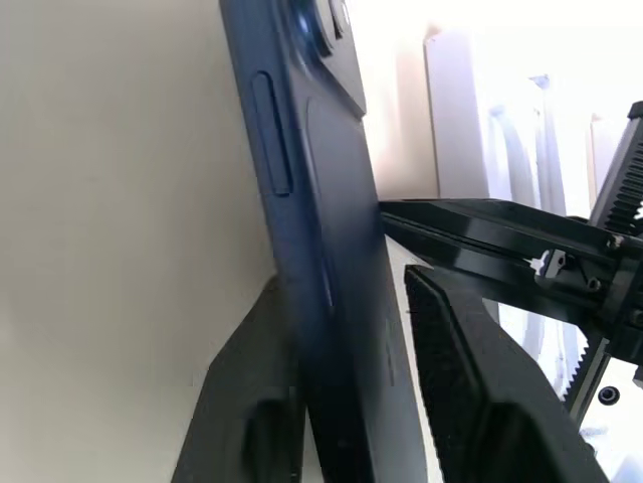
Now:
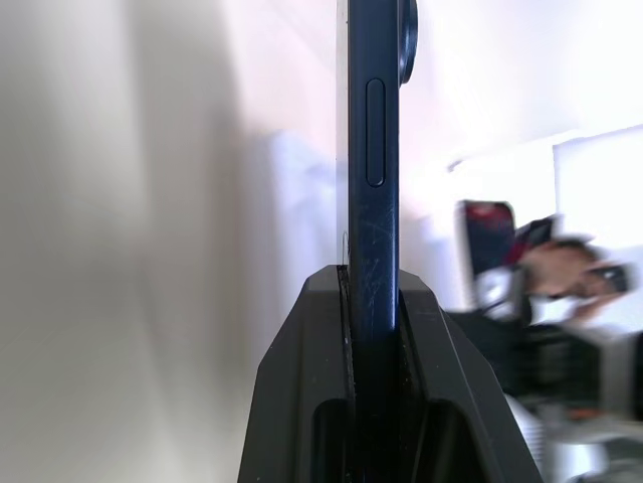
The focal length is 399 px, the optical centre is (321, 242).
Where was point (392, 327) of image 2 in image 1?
on the gripper
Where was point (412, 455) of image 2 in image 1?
on the gripper
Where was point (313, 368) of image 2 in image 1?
on the gripper
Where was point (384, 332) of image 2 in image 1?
on the gripper
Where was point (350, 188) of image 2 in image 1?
moved
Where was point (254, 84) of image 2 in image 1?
out of view
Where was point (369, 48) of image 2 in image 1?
moved
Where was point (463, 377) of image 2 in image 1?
on the gripper
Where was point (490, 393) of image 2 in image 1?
on the gripper
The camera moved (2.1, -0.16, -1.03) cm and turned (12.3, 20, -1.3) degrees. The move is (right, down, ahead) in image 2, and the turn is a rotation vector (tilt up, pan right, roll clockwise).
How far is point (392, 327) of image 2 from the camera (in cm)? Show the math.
Match in image 1: it moves with the camera, so can't triangulate
Estimated depth: about 6.8 cm
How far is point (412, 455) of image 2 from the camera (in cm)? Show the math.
Match in image 1: it moves with the camera, so can't triangulate
Estimated depth: about 6.1 cm
